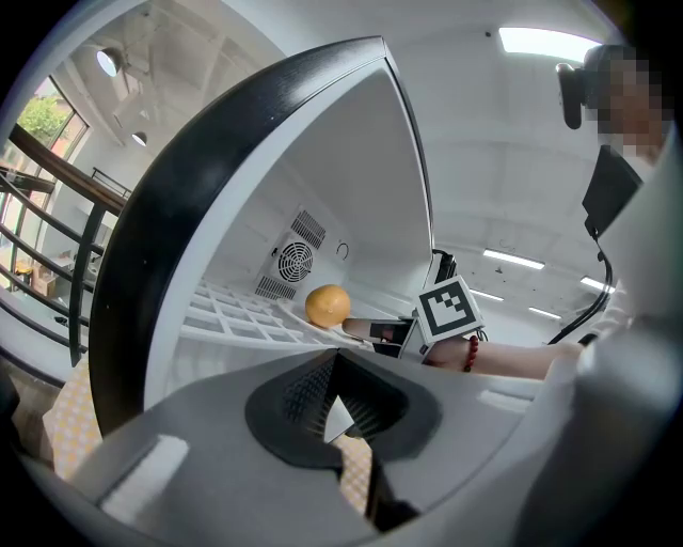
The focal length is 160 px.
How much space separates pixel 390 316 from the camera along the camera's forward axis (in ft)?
1.138

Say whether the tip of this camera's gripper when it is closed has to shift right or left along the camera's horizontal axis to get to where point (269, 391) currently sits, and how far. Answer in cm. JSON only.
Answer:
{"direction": "left", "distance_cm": 3.8}

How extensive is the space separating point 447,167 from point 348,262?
8.543 feet

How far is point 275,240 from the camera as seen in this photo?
26.7cm

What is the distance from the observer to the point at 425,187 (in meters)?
0.186

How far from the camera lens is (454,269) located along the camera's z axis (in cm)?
33.5

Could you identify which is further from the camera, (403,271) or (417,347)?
(403,271)

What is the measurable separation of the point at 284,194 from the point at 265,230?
0.070 m

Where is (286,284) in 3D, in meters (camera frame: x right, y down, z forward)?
(-0.107, 0.025, 0.307)

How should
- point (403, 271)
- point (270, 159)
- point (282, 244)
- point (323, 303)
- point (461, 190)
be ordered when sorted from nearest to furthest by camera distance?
point (270, 159) < point (323, 303) < point (282, 244) < point (403, 271) < point (461, 190)

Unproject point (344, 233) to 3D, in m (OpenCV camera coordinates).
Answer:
(0.008, -0.096, 0.394)

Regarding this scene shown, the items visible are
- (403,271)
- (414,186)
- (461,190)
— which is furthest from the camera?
(461,190)

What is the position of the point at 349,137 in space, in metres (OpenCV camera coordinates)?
(0.010, -0.153, 0.152)

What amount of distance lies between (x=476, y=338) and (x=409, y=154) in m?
0.229

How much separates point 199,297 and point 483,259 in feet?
15.488

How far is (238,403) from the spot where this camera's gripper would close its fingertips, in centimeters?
8.0

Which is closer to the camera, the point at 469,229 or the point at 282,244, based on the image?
the point at 282,244

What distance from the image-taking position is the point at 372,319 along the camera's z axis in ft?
0.733

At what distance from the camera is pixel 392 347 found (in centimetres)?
19.8

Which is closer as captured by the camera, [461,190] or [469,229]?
[461,190]

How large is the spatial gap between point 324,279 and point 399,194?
0.254 metres

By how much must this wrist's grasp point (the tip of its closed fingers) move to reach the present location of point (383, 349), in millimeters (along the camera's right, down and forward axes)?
(51, 55, 96)

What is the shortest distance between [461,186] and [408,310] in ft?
9.312

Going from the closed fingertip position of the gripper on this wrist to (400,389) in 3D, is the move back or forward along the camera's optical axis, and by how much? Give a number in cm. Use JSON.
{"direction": "back", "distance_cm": 5.2}

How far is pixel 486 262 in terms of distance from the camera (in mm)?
3202

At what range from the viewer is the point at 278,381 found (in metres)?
0.063

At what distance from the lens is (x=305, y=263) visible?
12.68 inches
